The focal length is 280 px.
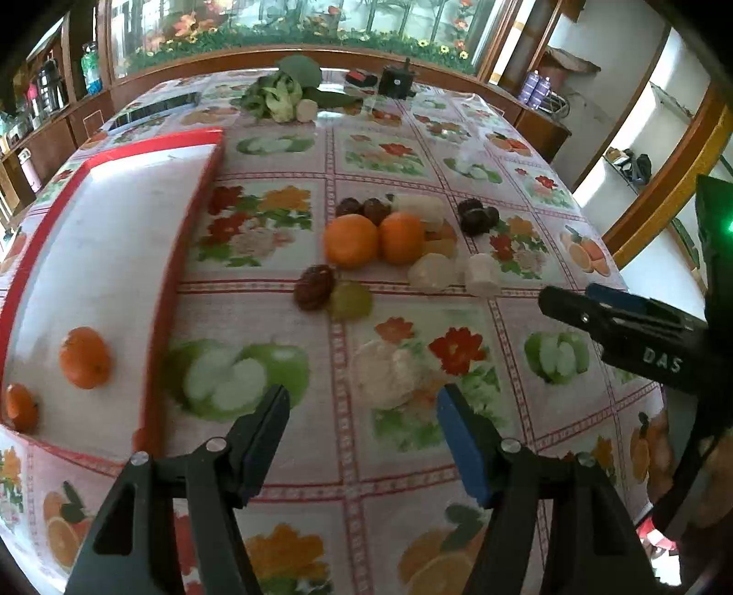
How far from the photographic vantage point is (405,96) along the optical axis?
1.309 ft

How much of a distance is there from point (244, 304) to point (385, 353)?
0.091 meters

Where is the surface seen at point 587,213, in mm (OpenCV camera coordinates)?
(1102, -501, 986)

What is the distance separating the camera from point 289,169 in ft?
0.761

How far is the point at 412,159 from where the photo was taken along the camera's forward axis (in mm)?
281

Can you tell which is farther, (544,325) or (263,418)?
(544,325)

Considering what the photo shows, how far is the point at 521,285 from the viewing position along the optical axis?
21.9 cm

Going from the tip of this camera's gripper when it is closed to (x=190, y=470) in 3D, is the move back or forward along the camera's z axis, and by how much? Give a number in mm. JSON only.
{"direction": "back", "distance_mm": 72}

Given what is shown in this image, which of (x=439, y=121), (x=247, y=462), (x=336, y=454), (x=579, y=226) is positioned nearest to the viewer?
(x=247, y=462)

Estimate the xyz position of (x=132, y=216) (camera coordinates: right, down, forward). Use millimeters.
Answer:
(-202, -87, 175)

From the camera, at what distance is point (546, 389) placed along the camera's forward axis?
17.3cm

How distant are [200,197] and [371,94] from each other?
0.395 m

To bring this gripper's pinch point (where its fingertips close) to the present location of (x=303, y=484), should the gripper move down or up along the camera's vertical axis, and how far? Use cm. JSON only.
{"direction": "down", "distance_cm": 5.0}

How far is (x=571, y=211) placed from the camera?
11.78 inches

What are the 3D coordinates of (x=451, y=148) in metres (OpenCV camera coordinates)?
(0.122, -0.228, 0.322)

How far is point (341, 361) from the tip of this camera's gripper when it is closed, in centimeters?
3.1

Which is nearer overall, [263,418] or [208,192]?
[263,418]

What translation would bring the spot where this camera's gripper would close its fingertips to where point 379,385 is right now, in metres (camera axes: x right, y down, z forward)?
(0.008, -0.002, -0.002)

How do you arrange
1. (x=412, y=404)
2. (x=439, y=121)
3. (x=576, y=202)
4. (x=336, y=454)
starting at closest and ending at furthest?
1. (x=336, y=454)
2. (x=412, y=404)
3. (x=576, y=202)
4. (x=439, y=121)

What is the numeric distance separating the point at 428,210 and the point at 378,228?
5.1 cm

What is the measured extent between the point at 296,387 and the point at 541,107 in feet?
5.490

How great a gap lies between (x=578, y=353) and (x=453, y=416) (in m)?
0.187

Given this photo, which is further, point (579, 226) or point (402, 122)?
point (402, 122)

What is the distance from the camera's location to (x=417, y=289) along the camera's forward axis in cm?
18.7

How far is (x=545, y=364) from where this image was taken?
0.184 m

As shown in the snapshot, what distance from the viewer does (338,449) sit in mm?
134

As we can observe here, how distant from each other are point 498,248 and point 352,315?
0.540 ft
